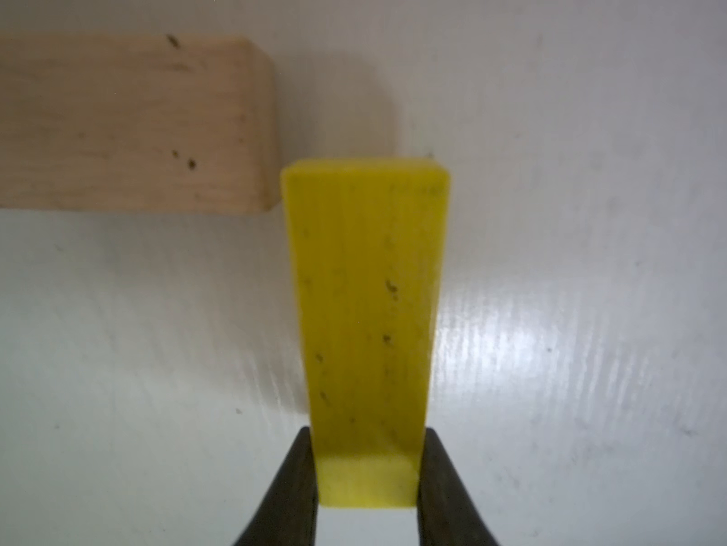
gripper move toward the gripped beige plank at pixel (86, 122) (centimeters; count right and down and forward as positive)	-5.5, -8.6, 0.3
